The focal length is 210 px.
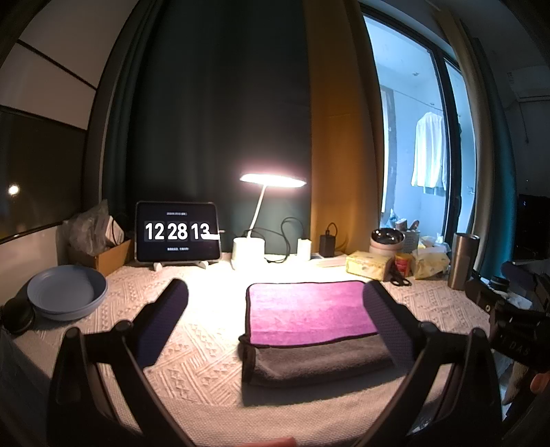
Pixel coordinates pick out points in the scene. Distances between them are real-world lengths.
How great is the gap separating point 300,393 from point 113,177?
0.713 m

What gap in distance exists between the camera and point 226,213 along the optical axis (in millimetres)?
649

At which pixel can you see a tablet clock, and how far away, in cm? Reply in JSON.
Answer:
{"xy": [177, 232], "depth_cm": 54.9}

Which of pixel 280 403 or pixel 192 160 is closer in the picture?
pixel 280 403

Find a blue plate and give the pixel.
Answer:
(65, 292)

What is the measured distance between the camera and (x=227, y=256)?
655mm

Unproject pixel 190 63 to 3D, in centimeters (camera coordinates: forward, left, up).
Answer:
(51.1, 27.9, 52.8)

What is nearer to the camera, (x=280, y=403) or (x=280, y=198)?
(x=280, y=403)

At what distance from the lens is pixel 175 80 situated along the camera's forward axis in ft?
1.688

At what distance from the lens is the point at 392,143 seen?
2.149 m

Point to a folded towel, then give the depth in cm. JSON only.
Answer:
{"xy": [309, 316], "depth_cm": 35.2}

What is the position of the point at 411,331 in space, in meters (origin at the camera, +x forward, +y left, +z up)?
(0.061, -0.054, -0.043)

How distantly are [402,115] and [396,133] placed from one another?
0.261 meters

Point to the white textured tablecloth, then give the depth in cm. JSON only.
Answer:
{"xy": [206, 351], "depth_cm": 24.5}

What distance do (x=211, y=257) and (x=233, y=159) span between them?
29.8 cm

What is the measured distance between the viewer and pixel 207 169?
24.10 inches

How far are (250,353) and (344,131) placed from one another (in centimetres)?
65.7

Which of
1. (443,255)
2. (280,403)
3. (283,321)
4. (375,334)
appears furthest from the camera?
(443,255)

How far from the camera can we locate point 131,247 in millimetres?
487

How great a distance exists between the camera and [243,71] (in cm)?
54.7

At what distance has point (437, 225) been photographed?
70.63 inches
